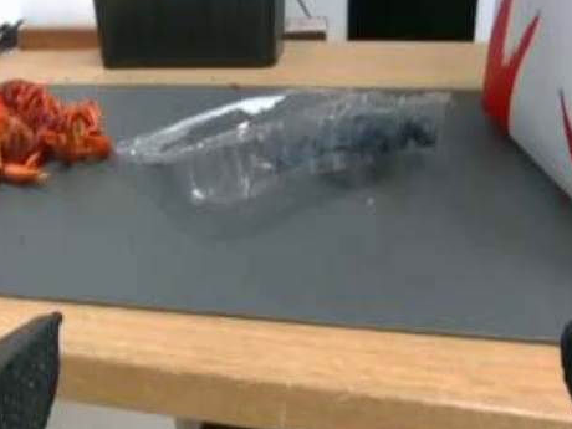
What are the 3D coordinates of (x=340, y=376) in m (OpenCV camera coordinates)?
(0.025, 0.057, 0.276)

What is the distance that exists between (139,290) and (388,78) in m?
0.458

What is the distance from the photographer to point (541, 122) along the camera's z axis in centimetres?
43.8

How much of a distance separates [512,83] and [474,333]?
0.778 feet

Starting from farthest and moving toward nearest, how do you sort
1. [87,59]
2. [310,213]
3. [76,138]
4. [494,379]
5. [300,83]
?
1. [87,59]
2. [300,83]
3. [76,138]
4. [310,213]
5. [494,379]

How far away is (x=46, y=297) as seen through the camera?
13.09 inches

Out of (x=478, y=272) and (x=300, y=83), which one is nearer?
(x=478, y=272)

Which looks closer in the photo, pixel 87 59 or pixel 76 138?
pixel 76 138

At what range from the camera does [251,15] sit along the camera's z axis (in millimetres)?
762

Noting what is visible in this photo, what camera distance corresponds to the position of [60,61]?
85.1cm

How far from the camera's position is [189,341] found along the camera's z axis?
0.299 meters

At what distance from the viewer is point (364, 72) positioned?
745 millimetres

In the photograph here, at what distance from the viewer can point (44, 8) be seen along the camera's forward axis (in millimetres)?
934

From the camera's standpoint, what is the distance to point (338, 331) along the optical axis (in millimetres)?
306

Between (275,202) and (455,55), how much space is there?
0.467 metres

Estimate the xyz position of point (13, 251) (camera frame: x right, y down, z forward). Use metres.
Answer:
(-0.175, 0.018, 0.377)

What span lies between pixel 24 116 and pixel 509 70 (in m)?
0.406

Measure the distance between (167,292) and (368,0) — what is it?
278.7 cm

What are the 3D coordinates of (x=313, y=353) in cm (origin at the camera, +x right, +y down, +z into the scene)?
(1.3, 5.1, 29.1)

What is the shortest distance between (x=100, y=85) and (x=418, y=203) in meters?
0.453

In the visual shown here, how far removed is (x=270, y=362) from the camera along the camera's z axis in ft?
0.936

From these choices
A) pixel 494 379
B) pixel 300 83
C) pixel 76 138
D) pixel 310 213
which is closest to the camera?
pixel 494 379

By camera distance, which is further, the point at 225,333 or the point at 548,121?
the point at 548,121
